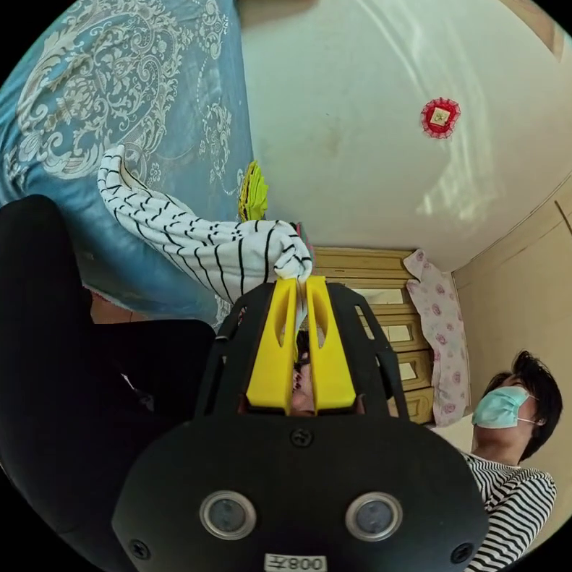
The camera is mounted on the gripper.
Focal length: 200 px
Question: Find the distance between the surface at (449, 143) and the surface at (418, 170).
A) 0.24 meters B) 0.49 meters
Answer: B

Question: the depth at the surface at (449, 143)?
A) 0.85 meters B) 1.32 meters
Answer: B

Question: How far does the surface at (345, 101) sit from the surface at (210, 169)?
A) 1.29 meters B) 2.17 meters
Answer: A

Question: How far off is the surface at (419, 261) from the surface at (413, 275)?
A) 0.07 meters B) 0.67 meters C) 0.31 meters D) 0.15 meters
Answer: C

Question: What's the range from the camera to the surface at (418, 170)?
A) 0.96 meters B) 1.74 meters
Answer: B

Question: Would the surface at (395, 284) be farther from the viewpoint than the surface at (210, 169)?
A) Yes B) No
Answer: A

Question: The surface at (345, 101) or the surface at (413, 275), which one's closer?
A) the surface at (345, 101) B) the surface at (413, 275)
Answer: A

Question: i need the depth for the surface at (419, 261)
A) 3.03 meters B) 19.71 meters C) 5.66 meters D) 10.56 meters
Answer: A

